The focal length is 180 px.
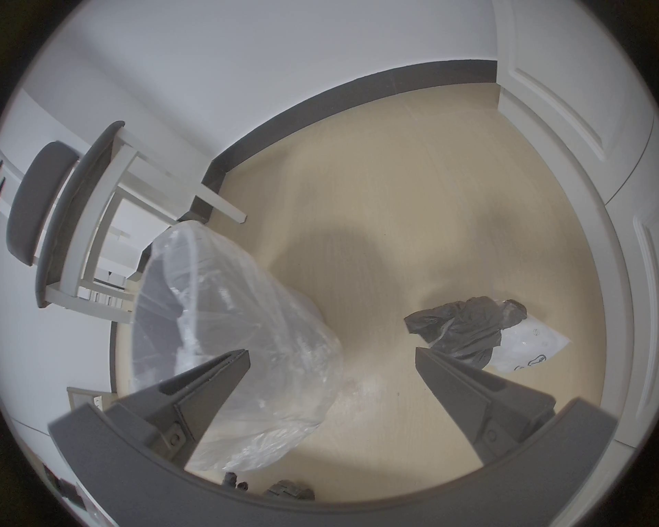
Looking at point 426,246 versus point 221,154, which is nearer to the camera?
point 426,246

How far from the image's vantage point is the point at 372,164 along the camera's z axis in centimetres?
38.0

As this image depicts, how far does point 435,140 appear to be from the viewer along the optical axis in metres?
0.33

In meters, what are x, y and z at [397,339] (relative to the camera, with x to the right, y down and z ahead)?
(0.104, 0.115, 0.252)

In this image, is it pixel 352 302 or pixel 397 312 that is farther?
pixel 352 302

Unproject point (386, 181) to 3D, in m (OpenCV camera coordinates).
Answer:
(0.121, -0.177, 0.349)

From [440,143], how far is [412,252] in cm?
28.8

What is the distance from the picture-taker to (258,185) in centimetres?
55.3

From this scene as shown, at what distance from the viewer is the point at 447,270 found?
25.2 cm

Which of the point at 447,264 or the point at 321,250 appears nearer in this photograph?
the point at 447,264

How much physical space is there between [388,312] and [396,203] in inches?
8.04

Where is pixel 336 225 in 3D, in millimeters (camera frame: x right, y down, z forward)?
(15, -82, 365)

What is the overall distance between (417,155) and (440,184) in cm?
10.1

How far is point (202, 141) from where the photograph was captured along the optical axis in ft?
1.81

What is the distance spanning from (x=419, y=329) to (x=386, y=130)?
49.3 cm

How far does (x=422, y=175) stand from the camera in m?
0.32

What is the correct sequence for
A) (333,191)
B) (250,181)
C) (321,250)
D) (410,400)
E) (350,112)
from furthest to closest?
(250,181)
(350,112)
(333,191)
(321,250)
(410,400)

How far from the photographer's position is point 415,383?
0.715 ft

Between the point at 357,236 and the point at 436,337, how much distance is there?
227 mm

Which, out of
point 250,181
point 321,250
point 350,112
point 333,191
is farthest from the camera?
point 250,181

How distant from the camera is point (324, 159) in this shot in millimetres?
456

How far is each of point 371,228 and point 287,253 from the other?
0.629ft

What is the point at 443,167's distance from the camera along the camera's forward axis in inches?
11.98
